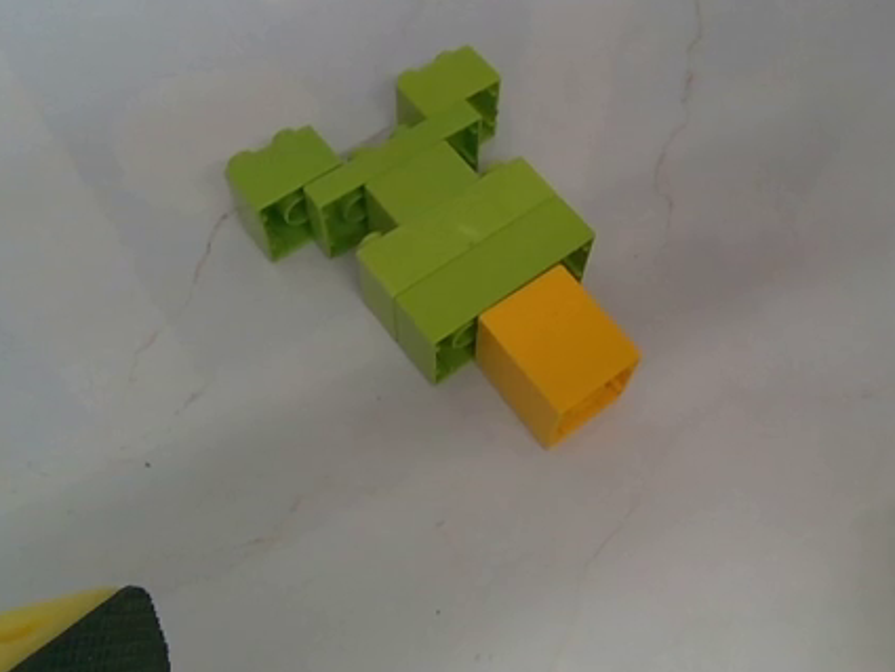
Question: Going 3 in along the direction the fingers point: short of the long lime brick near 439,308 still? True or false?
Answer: True

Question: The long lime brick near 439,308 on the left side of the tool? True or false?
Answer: True

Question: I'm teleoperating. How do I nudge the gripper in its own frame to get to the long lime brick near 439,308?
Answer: Left 1.4 in, then down 1.1 in, then forward 5.9 in

